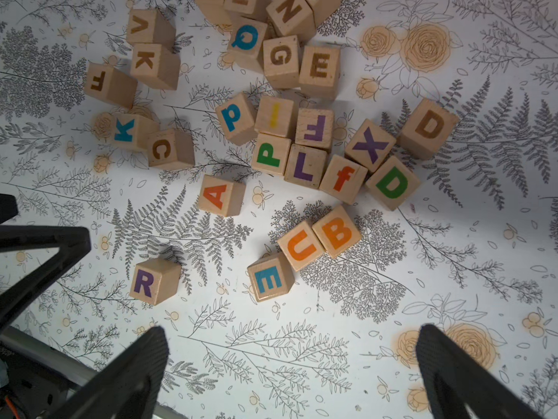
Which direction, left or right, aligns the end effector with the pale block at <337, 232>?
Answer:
right
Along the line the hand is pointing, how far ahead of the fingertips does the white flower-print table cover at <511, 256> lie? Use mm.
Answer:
about 102 millimeters
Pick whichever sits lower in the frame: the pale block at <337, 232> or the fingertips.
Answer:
the fingertips
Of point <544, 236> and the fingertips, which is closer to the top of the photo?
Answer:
point <544, 236>
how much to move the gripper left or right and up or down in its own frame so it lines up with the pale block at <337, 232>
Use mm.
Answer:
37 millimeters to the right, 29 millimeters down
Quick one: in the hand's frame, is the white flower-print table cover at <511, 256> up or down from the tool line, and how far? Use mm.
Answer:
46 millimeters down
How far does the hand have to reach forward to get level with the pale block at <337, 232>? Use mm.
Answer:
about 107 millimeters
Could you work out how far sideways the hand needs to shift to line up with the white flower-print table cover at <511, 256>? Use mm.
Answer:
177 millimeters to the right
